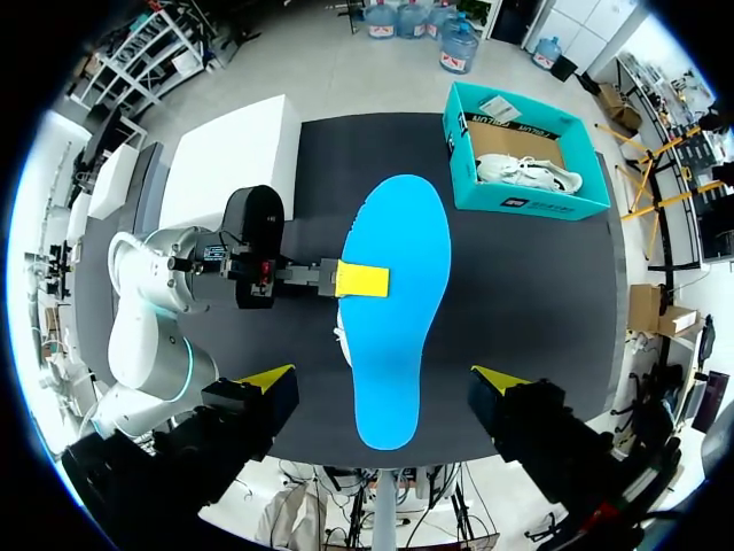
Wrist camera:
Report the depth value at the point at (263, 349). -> Close to 0.540 m.
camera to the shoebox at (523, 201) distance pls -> About 0.449 m from the camera.
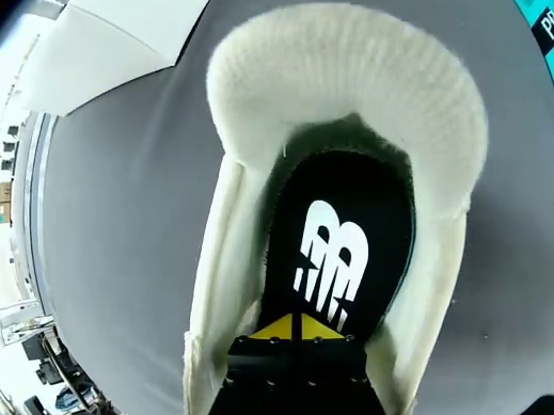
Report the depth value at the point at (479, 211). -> Close to 0.102 m.
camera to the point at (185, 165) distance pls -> About 0.164 m from the camera.
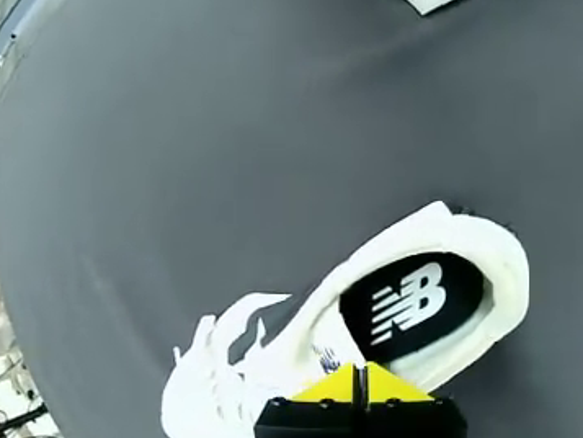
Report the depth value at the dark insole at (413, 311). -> Close to 0.187 m.
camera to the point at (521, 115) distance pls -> About 0.205 m from the camera.
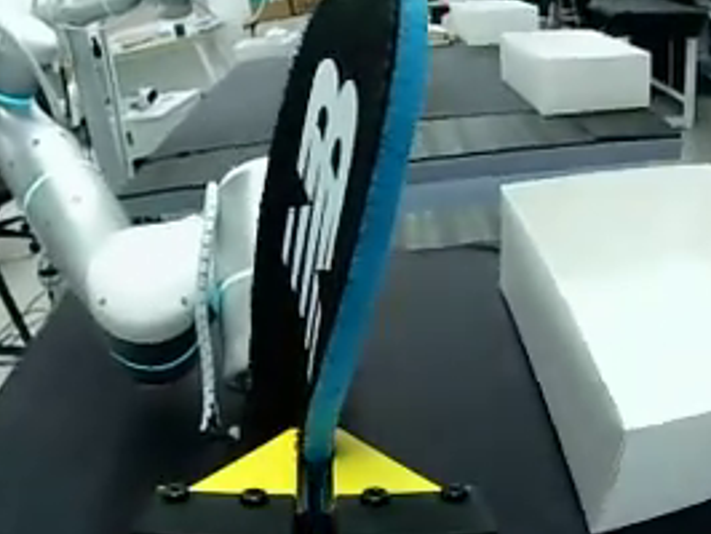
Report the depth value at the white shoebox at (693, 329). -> Close to 0.572 m.
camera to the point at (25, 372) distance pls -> About 0.666 m from the camera.
